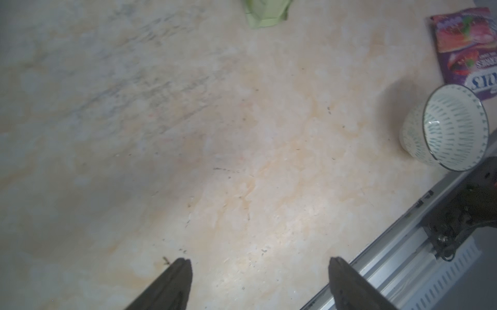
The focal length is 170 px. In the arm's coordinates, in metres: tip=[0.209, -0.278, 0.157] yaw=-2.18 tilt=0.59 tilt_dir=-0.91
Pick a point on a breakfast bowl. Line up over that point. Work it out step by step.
Breakfast bowl: pixel (454, 128)
Going straight down, the gripper lands at: (233, 213)
Error right in the image ~ 0.339 m
Error up in the image ~ 0.117 m
Image right, in the arm's axes = (cos(yaw), sin(yaw)) = (cos(-2.18), sin(-2.18)) = (-0.572, -0.820)
Image up, in the arm's axes = (-sin(yaw), cos(yaw)) = (0.820, -0.572)
Move = error right * image right + error up * image up = 0.339 * (-0.572, -0.820) + 0.117 * (0.820, -0.572) = (-0.098, -0.345) m
Target = tip + move = (0.209, -0.278) + (-0.098, -0.345) = (0.111, -0.623) m
Distance to move = sqrt((-0.098)**2 + (-0.345)**2) = 0.359 m
Lined up already (within 0.02 m)? 0.359 >= 0.02, so no
